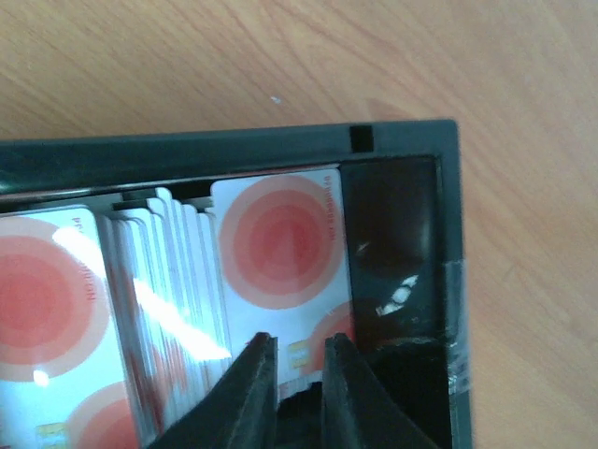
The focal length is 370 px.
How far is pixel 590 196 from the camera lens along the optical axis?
26.7 cm

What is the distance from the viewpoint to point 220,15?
15.2 cm

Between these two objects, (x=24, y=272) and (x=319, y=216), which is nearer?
(x=24, y=272)

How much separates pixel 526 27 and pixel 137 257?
0.259 meters

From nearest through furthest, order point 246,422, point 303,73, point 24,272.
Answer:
point 246,422 < point 24,272 < point 303,73

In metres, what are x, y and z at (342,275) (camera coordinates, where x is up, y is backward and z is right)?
(-0.022, -0.154, 0.018)

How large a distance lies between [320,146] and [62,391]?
0.371 ft

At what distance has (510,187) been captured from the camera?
232 millimetres

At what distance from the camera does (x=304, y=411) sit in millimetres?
152

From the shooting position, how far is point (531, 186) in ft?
0.786

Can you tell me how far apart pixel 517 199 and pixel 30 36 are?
26.4 centimetres

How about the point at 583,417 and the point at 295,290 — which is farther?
the point at 583,417

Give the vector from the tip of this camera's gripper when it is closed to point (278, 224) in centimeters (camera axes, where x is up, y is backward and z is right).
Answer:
(3.2, -4.4, -0.9)

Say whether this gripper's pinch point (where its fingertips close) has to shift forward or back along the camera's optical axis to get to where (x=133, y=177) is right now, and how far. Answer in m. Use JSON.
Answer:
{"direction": "back", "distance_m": 0.023}

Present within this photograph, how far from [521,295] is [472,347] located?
5.3cm

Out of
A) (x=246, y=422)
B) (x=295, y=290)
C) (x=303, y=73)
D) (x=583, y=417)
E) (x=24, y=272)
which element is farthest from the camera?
(x=583, y=417)

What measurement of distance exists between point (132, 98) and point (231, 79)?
0.135 feet

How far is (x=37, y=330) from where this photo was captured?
0.368 feet

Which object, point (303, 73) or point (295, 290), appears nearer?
point (295, 290)

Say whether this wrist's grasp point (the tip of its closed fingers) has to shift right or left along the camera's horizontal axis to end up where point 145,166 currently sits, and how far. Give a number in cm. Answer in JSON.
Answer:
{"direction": "left", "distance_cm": 3.2}

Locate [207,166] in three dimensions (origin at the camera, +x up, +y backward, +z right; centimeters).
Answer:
(1.2, -7.8, -1.9)

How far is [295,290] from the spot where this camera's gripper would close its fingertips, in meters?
0.051

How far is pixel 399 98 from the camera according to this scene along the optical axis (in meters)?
0.192

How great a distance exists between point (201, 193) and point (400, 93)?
0.121 m

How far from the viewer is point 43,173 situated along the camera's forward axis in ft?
0.221

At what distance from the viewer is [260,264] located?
0.139m

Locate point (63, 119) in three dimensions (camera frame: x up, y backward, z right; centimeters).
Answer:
(3.8, -13.3, -8.6)
